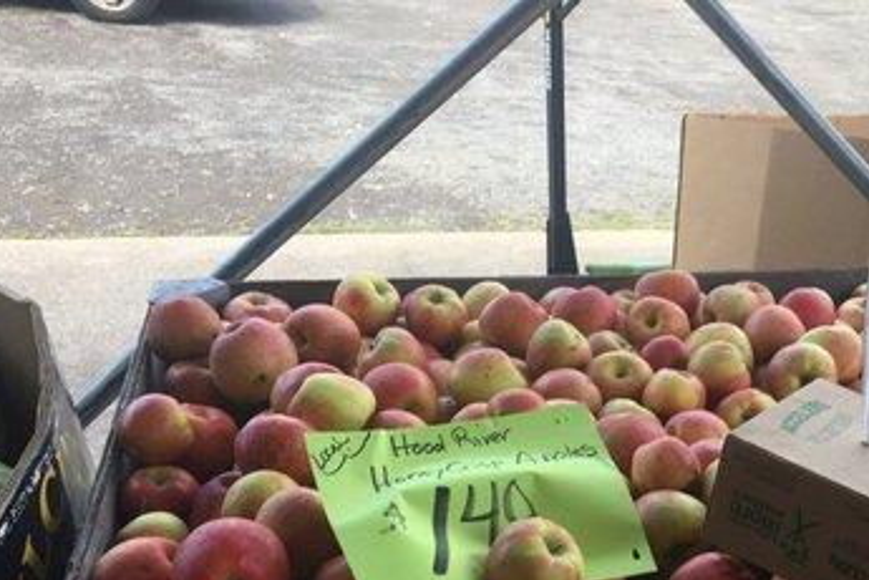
Tell me how far into the scene the green paper sign at (469, 503) sits, measured from the camera. Use feet. Answer in a sentence.
The z-distance from the camera to the green paper sign at (469, 503) is 4.1 ft.

